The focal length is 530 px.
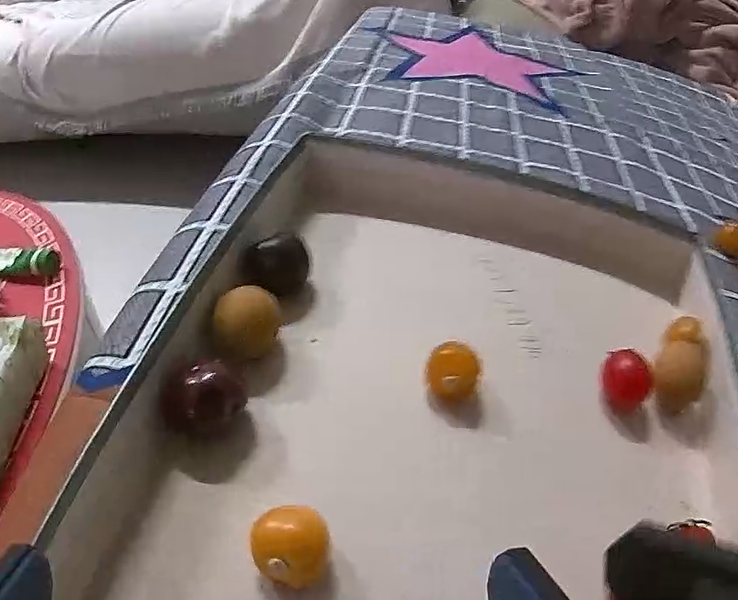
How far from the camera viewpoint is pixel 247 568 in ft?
0.441

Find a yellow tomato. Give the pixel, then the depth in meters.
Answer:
[288,544], 0.125 meters

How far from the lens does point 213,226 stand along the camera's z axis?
0.776 feet

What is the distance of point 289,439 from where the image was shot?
0.167 meters

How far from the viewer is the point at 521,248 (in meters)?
0.252

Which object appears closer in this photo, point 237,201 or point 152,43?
point 237,201

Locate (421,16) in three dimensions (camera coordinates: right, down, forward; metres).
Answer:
(0.078, -0.347, 0.577)

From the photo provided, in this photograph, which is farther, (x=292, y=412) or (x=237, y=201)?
(x=237, y=201)

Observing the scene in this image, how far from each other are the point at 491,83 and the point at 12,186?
1.417m

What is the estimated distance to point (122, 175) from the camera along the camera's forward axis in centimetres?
124.8

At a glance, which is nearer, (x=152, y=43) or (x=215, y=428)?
(x=215, y=428)

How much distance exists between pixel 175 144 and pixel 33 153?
0.516 meters

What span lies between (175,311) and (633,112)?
46.2 centimetres

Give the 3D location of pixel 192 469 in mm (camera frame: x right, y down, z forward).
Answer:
(-56, 54, 155)

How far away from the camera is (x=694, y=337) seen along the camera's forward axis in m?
0.197

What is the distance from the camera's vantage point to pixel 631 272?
24.6 centimetres

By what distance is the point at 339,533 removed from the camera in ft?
0.477

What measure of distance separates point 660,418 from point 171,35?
111.3cm
